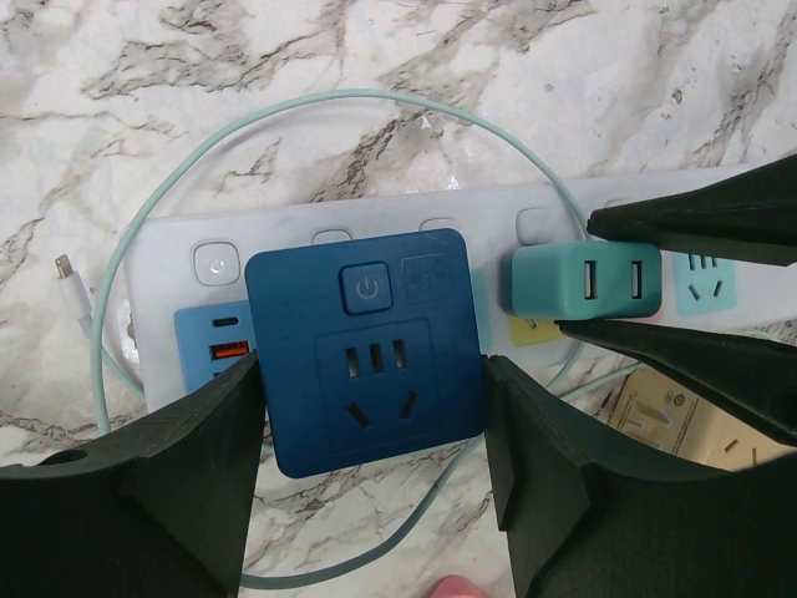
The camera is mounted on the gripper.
In a horizontally mirrored copy of this shot, the plug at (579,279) sits on which side of the dark blue cube adapter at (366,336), left or right?
=> left
Is a leftward move in the image the correct choice for getting from the dark blue cube adapter to the plug?
=> no
